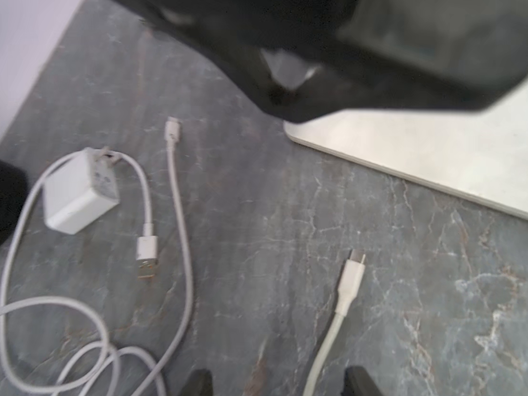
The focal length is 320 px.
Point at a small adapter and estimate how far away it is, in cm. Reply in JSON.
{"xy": [78, 189], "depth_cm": 25.9}
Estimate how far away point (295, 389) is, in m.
0.178
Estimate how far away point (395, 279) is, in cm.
17.5
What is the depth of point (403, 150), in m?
0.183
